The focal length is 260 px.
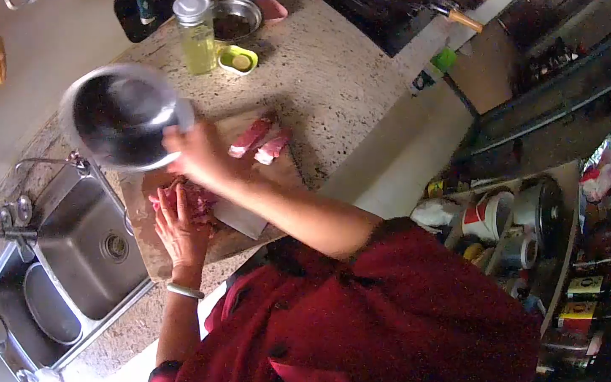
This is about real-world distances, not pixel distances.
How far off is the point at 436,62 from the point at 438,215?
0.983m

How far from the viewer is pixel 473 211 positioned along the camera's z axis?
3.090ft

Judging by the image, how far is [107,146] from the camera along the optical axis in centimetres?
25.9

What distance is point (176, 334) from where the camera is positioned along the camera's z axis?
1.092 feet

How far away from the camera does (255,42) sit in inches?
23.72

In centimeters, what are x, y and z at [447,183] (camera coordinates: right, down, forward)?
(78.1, -1.7, 127.9)

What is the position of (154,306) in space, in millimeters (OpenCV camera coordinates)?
(-329, 276, 475)

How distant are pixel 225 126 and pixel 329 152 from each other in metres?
0.250

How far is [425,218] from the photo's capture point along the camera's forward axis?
1225 mm

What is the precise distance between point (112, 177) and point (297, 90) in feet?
1.649

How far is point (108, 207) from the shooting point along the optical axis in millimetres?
596

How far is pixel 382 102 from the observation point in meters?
0.677

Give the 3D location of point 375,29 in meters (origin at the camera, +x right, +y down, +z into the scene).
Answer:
(0.245, -0.515, 0.707)

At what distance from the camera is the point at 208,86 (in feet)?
1.848

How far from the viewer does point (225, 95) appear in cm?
57.4
